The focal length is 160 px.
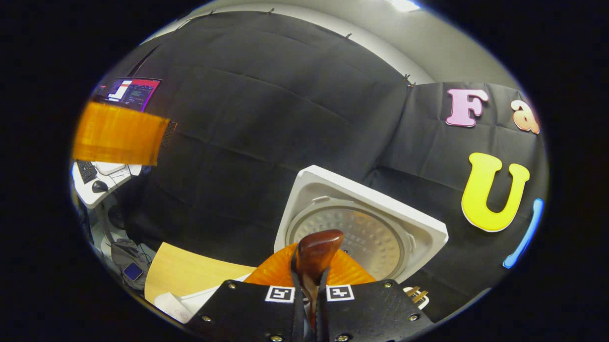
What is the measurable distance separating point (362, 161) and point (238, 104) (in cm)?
71.3

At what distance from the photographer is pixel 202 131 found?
640mm

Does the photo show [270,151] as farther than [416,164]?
Yes

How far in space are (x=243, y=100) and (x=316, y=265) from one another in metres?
0.80

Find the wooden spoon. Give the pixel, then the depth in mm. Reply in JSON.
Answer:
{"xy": [314, 250], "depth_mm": 83}

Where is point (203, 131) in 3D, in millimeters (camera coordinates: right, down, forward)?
(-496, -223, 645)

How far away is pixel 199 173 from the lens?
26.98 inches

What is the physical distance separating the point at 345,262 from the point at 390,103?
85.2cm

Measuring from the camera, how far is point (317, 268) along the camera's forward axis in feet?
0.27

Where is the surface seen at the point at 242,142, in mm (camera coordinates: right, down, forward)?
(-305, -159, 727)

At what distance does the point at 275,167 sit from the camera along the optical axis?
0.83 m

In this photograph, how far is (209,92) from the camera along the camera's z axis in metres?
0.58

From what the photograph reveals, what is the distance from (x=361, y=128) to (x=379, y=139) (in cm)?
12.0

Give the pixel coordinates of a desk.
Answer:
(98, 176)

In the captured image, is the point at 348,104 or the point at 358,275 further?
the point at 348,104

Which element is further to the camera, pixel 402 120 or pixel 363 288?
pixel 402 120

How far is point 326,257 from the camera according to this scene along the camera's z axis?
0.09 metres

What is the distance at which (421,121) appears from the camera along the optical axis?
0.55m

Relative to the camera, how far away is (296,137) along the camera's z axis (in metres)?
0.80

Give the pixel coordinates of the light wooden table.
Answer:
(188,272)

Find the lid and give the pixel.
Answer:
(366, 233)
